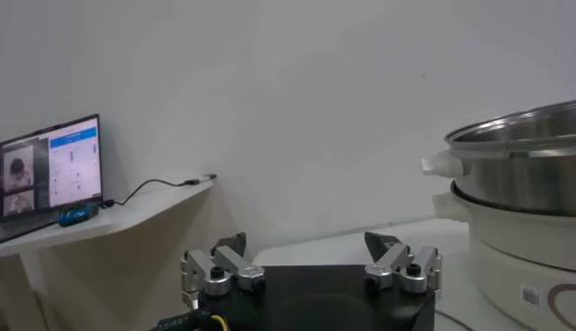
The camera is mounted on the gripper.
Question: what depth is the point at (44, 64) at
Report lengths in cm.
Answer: That's 82.3 cm.

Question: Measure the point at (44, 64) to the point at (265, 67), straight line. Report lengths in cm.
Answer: Around 63.9 cm, point to point.

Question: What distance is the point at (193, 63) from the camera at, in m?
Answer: The point at (193, 63) sits about 0.746 m away.

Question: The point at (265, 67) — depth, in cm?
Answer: Approximately 71.4 cm.

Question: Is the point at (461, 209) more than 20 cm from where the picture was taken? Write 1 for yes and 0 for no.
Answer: 1

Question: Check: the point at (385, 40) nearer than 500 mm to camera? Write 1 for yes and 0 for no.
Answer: 0

